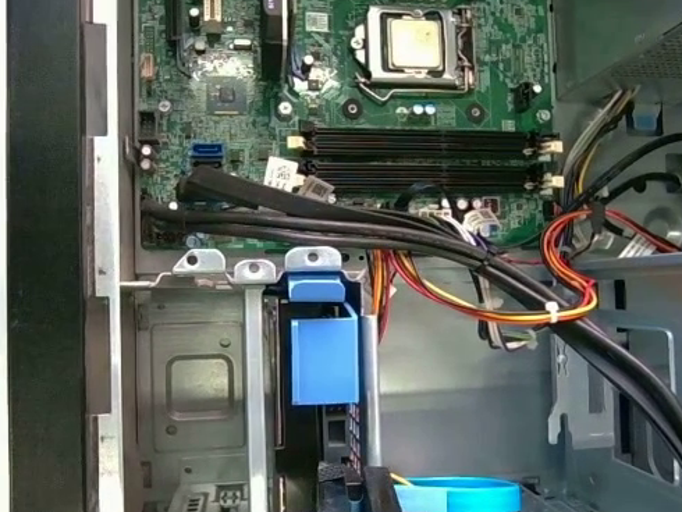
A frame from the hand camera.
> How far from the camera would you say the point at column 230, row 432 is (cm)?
Its depth is about 30.8 cm.
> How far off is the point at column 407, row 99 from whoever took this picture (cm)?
That's 32.7 cm.
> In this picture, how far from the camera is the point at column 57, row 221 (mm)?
Estimated at 140 mm.
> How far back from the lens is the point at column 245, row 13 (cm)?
Approximately 31.4 cm.
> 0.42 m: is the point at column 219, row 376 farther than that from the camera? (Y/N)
N
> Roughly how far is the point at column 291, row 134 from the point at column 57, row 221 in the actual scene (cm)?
I get 18.8 cm.
